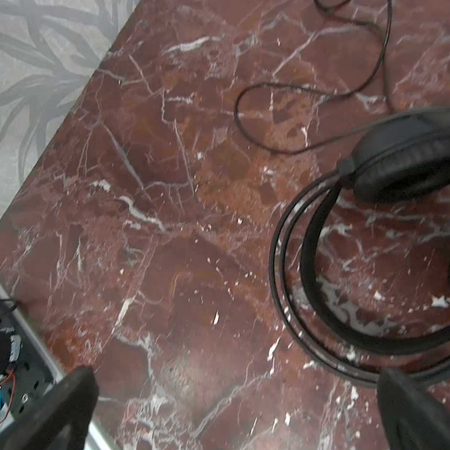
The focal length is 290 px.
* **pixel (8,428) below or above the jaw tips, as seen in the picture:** below
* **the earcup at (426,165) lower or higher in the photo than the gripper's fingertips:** higher
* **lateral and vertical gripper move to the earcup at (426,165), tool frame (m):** right: 0.151 and up: 0.021
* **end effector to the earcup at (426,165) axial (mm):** 150
